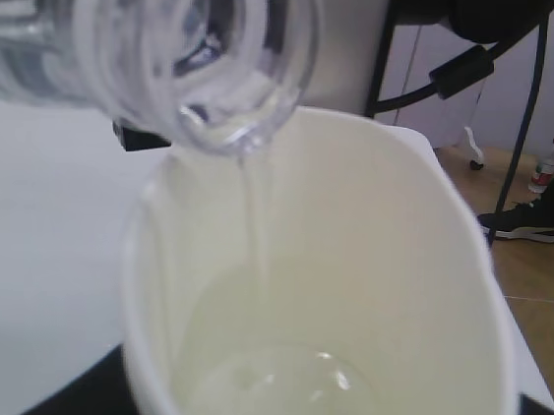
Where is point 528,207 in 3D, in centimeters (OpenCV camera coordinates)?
(97.0, -0.2, 188.3)

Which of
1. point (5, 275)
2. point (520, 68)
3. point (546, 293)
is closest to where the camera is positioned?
point (5, 275)

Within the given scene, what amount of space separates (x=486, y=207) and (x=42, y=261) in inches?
74.80

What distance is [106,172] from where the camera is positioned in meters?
0.415

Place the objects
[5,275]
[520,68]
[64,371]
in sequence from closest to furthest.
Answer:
1. [64,371]
2. [5,275]
3. [520,68]

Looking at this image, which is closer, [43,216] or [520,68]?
[43,216]

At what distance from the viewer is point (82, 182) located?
15.70 inches

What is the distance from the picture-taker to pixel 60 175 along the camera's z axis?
0.405 meters

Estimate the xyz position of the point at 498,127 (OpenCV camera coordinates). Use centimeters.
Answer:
(102.7, -37.3, 226.2)

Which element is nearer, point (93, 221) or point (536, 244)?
point (93, 221)

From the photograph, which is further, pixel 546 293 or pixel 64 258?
pixel 546 293

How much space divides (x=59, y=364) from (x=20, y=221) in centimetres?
13.7

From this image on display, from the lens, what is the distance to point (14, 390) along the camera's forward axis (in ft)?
0.793

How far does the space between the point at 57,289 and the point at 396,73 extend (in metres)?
1.819

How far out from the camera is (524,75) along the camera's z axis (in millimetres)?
2114

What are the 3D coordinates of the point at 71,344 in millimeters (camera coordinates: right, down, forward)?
(-112, 75, 267)

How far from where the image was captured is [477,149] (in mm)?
2236

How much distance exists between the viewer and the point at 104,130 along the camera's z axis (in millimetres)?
481

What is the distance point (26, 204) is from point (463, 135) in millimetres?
2221

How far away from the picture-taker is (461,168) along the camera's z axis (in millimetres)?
2210

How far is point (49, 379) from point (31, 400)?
0.013 metres

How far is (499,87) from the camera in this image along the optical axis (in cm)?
215.2

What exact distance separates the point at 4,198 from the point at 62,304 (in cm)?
13.1
